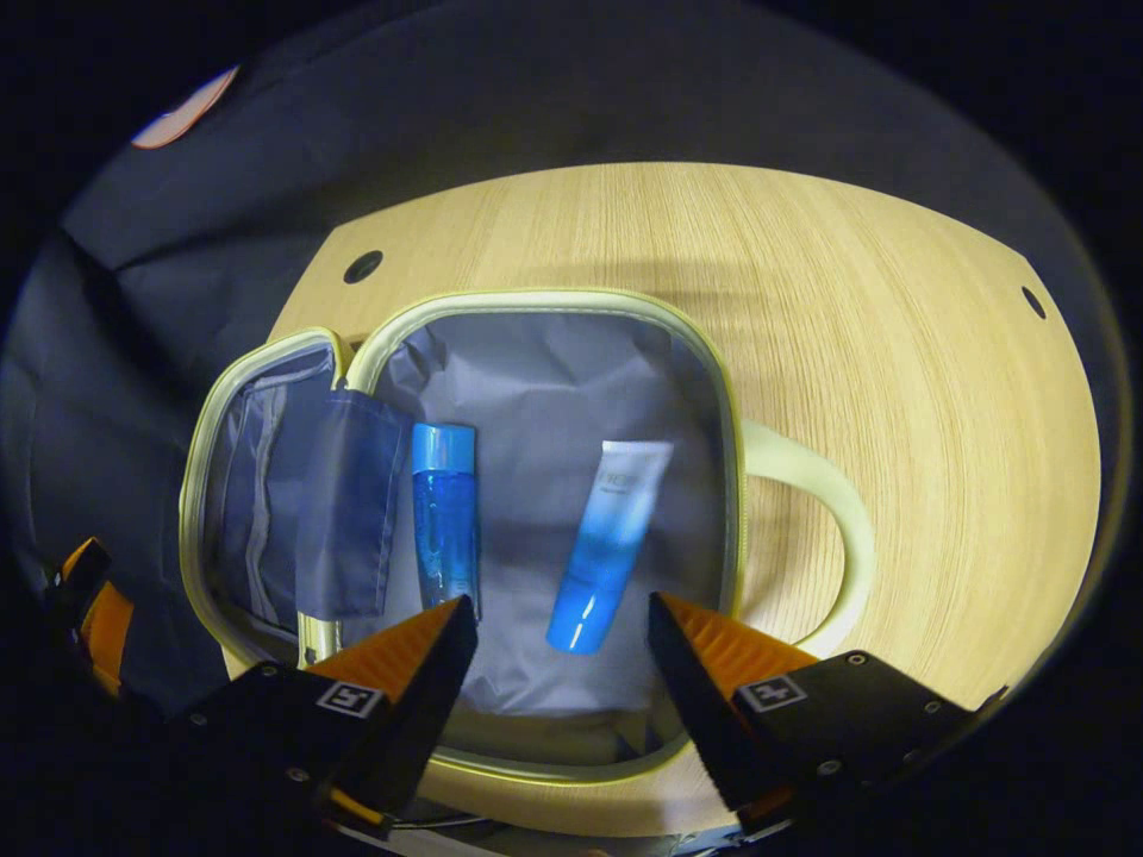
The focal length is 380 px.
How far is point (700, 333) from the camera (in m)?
0.165
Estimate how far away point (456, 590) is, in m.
0.202
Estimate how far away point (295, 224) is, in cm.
36.2
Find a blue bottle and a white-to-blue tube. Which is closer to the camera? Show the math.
Blue bottle: pixel (443, 512), depth ≈ 21.5 cm
White-to-blue tube: pixel (610, 545), depth ≈ 19.2 cm
Depths: 19.2 < 21.5
Answer: white-to-blue tube
